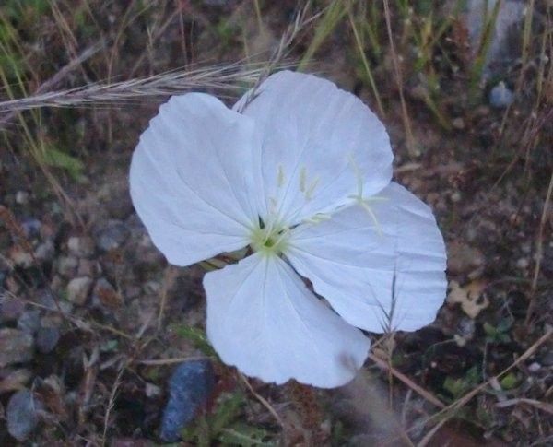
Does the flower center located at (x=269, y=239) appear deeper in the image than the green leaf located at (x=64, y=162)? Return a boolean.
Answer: False
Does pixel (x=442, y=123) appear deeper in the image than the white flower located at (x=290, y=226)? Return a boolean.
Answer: True
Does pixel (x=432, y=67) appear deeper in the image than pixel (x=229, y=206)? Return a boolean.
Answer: True
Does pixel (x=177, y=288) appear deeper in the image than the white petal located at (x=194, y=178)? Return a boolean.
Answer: True
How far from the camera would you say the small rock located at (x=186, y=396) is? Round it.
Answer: ~37 centimeters.
